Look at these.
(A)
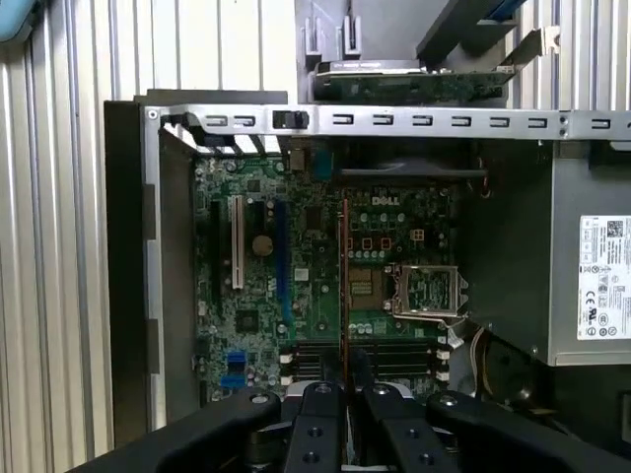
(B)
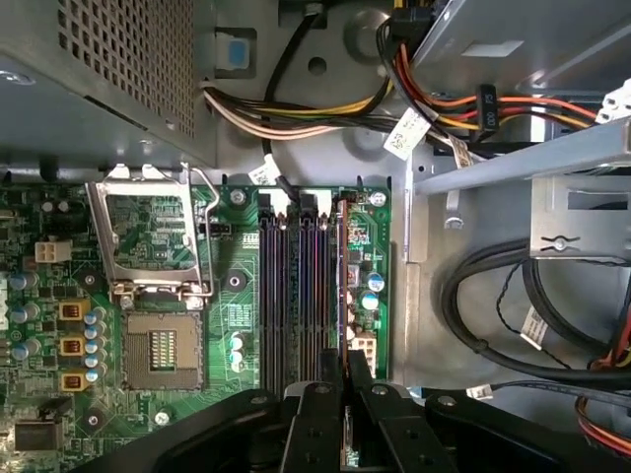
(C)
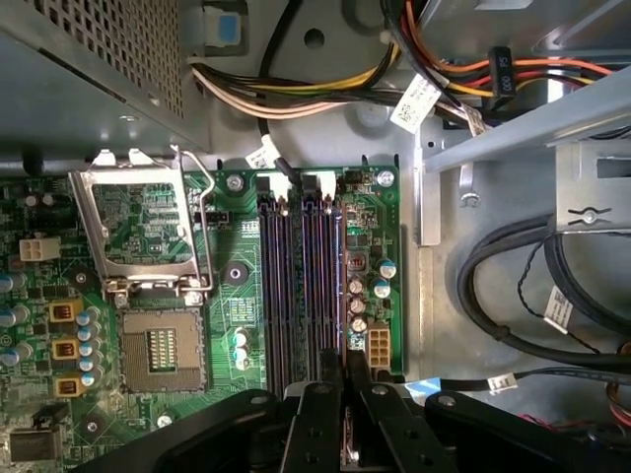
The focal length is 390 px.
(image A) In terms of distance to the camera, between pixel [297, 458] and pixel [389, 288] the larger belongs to pixel [389, 288].
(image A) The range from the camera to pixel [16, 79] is 36.5 cm.
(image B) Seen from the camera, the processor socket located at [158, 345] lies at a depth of 20.2 cm.
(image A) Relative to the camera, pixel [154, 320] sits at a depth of 22.0 cm.
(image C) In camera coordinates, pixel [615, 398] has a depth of 19.0 cm.
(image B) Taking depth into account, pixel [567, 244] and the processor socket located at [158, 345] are 19.9 cm apart.
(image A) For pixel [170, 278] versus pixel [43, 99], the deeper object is pixel [43, 99].
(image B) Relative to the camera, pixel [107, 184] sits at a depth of 17.3 cm.
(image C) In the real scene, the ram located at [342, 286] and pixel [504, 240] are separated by 8.5 cm, point to point.
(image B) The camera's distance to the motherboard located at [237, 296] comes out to 20.2 cm.
